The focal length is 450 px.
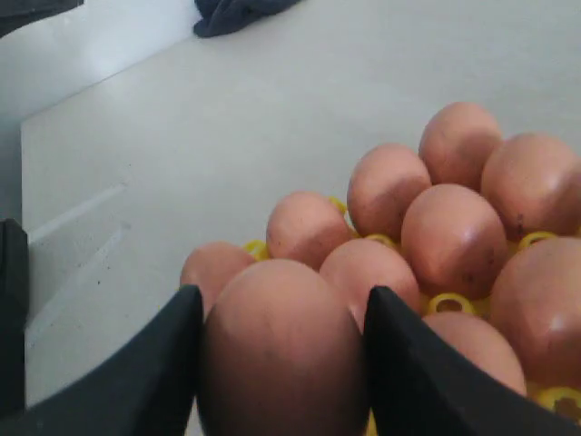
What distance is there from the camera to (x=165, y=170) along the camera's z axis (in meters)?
0.447

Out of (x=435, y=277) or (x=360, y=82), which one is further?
(x=360, y=82)

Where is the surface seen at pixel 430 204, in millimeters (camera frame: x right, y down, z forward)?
(55, 2, 175)

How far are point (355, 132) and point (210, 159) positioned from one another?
5.66 inches

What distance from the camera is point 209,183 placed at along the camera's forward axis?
1.312 feet

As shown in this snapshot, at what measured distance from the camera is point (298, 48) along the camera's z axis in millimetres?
606

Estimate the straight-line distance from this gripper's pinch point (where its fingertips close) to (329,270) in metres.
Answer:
0.051

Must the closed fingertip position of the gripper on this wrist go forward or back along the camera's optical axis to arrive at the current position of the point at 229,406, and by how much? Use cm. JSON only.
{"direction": "back", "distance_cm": 2.5}

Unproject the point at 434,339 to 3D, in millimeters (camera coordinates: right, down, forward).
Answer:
(29, 28, 90)

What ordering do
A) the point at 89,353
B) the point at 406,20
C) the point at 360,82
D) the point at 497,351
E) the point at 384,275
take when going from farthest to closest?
1. the point at 406,20
2. the point at 360,82
3. the point at 89,353
4. the point at 384,275
5. the point at 497,351

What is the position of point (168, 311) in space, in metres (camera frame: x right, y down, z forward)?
(-0.026, 0.025, 0.099)

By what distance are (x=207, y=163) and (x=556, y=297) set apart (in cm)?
34.4

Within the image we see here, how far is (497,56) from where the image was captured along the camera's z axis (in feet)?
1.363

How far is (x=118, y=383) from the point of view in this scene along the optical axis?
7.3 cm

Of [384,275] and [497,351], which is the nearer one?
[497,351]

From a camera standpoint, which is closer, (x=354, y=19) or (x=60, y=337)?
(x=60, y=337)

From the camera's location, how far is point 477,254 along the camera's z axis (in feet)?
0.549

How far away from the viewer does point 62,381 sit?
27.3 centimetres

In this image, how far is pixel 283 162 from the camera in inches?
15.33

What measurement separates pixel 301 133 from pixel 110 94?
0.427 m

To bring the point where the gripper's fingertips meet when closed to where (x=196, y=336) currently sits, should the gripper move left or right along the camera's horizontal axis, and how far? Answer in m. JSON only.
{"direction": "left", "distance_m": 0.021}

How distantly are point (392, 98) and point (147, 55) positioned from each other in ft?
1.757

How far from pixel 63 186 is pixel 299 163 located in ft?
0.912

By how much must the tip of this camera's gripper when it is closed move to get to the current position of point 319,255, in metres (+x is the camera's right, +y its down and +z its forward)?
(0.013, -0.008, 0.071)

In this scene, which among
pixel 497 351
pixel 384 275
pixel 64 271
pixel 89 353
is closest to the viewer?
pixel 497 351

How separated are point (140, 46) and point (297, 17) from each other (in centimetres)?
28.1

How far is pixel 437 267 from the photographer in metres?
0.170
